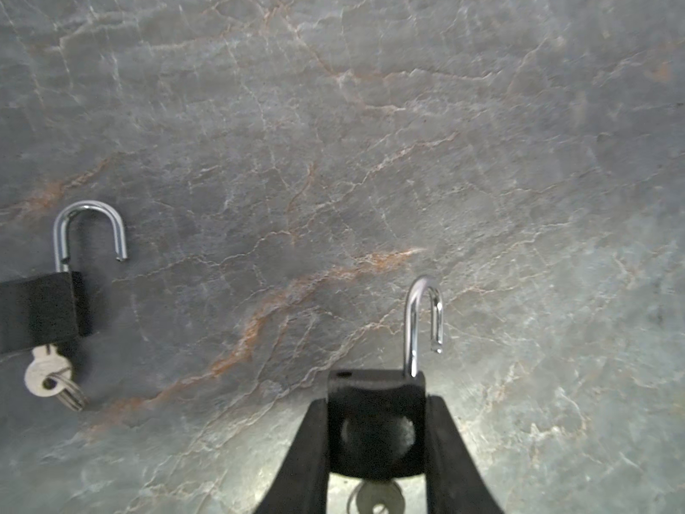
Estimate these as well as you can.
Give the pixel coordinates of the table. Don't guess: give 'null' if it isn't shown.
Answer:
[532, 178]
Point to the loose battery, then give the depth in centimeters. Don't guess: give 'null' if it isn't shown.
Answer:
null
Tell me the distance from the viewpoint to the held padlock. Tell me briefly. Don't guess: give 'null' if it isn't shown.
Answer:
The z-distance from the camera to the held padlock is 8.6 cm.
